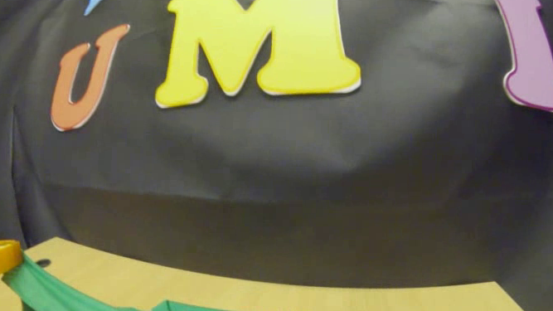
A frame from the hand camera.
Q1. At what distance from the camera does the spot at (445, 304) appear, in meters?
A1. The camera is 0.293 m from the spot at (445, 304).

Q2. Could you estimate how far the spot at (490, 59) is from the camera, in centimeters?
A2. Roughly 27.0 cm from the viewpoint.

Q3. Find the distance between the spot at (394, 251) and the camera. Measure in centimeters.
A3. Around 34.9 cm.

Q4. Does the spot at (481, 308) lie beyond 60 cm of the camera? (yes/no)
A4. no

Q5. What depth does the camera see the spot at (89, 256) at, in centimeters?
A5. Looks like 46.8 cm.

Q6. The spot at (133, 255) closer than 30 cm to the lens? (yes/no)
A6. no

